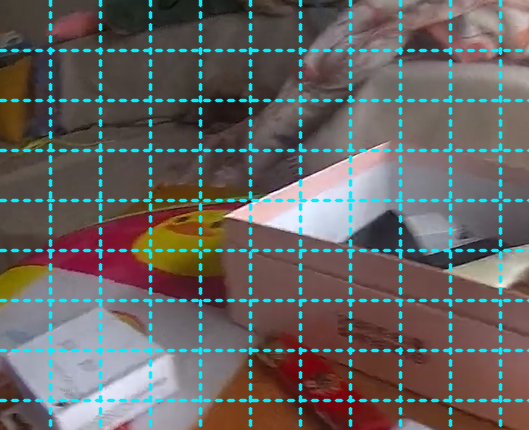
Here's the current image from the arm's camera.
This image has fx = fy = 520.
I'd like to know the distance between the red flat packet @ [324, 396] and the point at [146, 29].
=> about 123.7 cm
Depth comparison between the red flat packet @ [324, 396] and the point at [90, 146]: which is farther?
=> the point at [90, 146]
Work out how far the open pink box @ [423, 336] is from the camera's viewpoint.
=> about 22.3 cm
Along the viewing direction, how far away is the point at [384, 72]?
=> about 48.1 cm
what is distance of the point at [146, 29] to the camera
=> about 127.5 cm
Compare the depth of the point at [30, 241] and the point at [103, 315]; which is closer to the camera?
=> the point at [103, 315]
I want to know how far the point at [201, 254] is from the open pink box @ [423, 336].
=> about 21.4 cm
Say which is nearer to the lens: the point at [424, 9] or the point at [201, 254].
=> the point at [201, 254]
